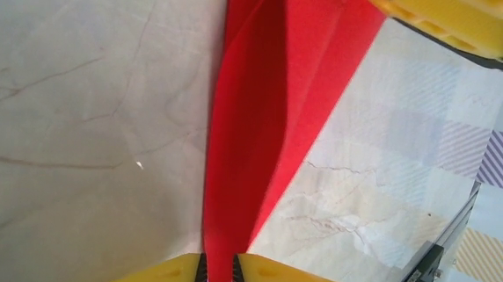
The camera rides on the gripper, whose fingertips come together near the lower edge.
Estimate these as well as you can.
The gripper is lined up with the red sheet located at 301,29 once it moves 2.2 centimetres to the right and 5.9 centimetres up.
Measured from the camera, the red sheet located at 301,29 is 9.2 centimetres away.
